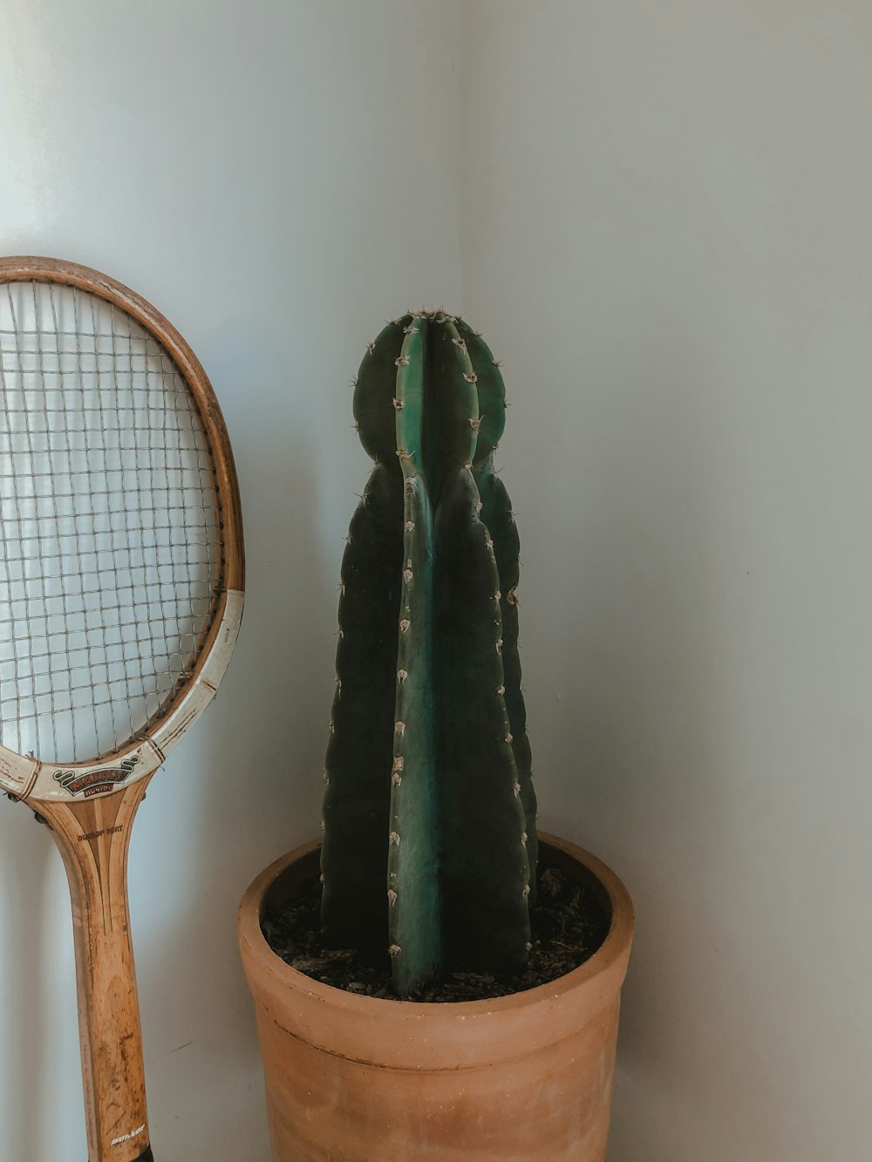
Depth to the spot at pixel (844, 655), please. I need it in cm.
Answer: Looking through the camera, the spot at pixel (844, 655) is about 58.9 centimetres away.
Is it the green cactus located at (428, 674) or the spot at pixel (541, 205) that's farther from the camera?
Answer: Measured from the camera, the farther of the green cactus located at (428, 674) and the spot at pixel (541, 205) is the spot at pixel (541, 205).
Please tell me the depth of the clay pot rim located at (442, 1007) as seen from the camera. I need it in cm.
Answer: The clay pot rim located at (442, 1007) lies at roughly 56.2 centimetres from the camera.
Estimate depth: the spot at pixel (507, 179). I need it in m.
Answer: The distance from the camera to the spot at pixel (507, 179) is 0.783 metres.
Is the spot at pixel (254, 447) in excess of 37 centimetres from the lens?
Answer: Yep.
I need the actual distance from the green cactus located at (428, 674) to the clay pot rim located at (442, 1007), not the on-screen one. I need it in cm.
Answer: The 3D distance between the green cactus located at (428, 674) and the clay pot rim located at (442, 1007) comes to 16.7 centimetres.
